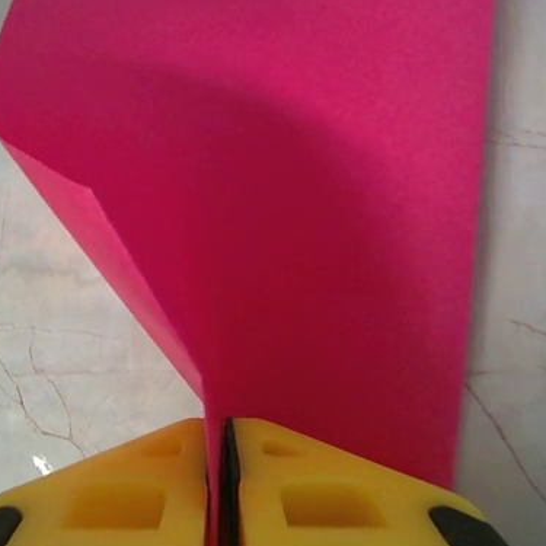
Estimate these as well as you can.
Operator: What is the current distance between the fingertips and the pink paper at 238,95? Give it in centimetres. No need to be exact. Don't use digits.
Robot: Six centimetres
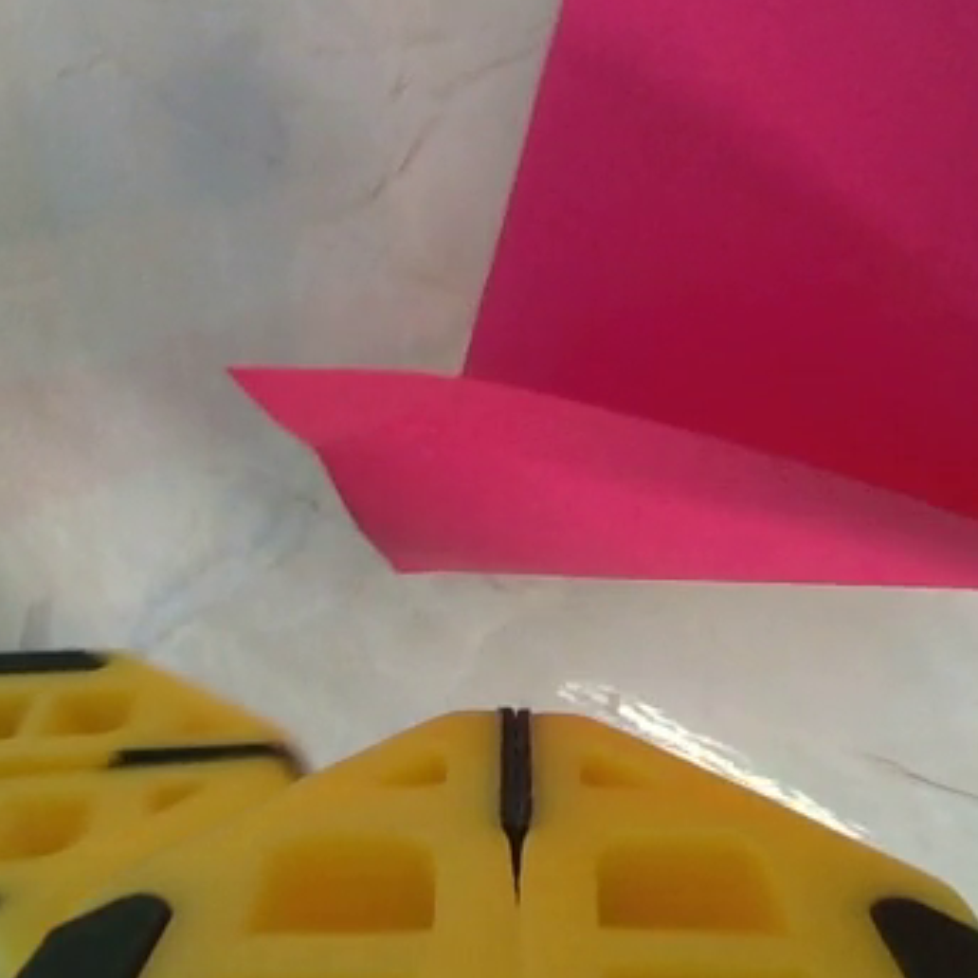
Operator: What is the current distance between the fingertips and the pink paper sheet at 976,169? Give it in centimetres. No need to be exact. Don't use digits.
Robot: Seven centimetres
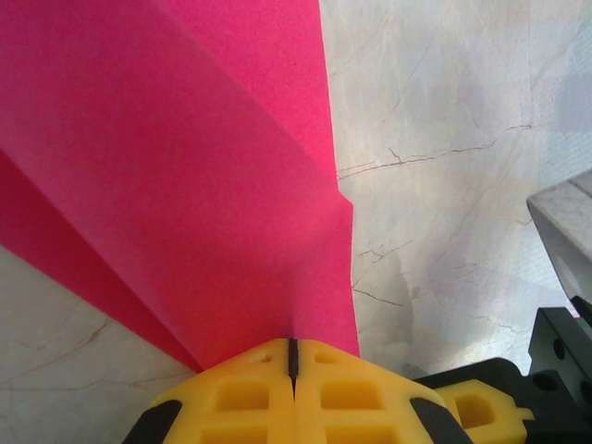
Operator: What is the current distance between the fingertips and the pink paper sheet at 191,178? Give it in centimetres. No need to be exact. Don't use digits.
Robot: Five centimetres
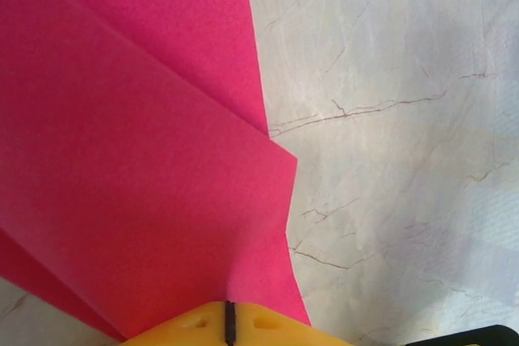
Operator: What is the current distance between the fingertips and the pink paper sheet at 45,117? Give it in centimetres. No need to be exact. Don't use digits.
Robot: Six centimetres
